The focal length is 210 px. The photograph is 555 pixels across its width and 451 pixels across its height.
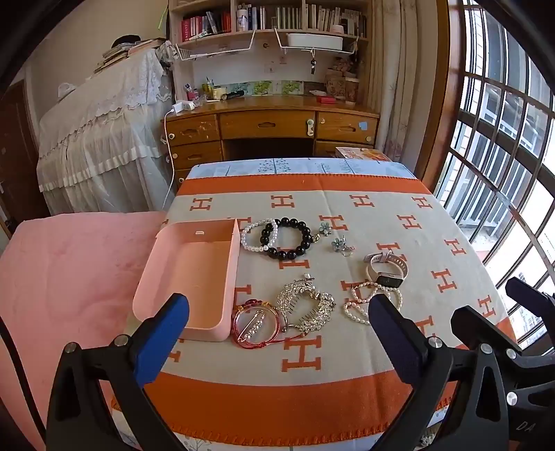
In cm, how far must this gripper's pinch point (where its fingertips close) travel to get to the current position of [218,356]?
16.1

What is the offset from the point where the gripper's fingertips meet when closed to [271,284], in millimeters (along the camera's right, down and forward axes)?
(-6, 34, 167)

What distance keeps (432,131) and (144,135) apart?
1.482m

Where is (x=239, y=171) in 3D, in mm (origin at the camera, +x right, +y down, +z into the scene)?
(-98, -170, 540)

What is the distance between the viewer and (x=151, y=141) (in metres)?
1.016

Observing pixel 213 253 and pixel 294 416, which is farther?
pixel 213 253

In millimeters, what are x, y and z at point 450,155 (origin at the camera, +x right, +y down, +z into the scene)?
(808, -371, 696)

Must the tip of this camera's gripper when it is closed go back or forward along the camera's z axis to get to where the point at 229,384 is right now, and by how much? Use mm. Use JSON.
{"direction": "forward", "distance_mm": 67}

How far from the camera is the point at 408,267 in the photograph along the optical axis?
305mm

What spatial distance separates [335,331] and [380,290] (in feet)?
0.309

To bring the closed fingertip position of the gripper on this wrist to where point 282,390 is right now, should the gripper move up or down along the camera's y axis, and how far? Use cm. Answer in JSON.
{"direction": "down", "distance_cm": 13.8}

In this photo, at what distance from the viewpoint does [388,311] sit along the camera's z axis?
0.289ft

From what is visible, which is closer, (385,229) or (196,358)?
(196,358)

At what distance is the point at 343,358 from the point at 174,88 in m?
1.541

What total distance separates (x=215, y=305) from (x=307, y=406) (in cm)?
17.5

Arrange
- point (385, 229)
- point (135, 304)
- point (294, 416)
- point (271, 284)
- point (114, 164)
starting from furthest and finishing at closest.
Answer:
point (114, 164)
point (385, 229)
point (271, 284)
point (135, 304)
point (294, 416)

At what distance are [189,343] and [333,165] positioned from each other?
21.19 inches

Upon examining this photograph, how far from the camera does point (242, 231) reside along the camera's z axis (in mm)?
372

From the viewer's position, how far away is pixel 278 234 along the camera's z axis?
37.0 cm

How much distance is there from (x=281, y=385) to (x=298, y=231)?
25.0 cm

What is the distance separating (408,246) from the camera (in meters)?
0.339

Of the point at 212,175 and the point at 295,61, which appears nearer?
the point at 212,175

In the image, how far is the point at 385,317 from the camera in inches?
3.48

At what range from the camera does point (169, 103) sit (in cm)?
105.2

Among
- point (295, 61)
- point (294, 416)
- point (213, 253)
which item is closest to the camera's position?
point (294, 416)

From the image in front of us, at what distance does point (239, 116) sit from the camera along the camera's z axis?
947 mm

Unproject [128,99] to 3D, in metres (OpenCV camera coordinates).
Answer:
(-0.869, -0.799, 0.830)
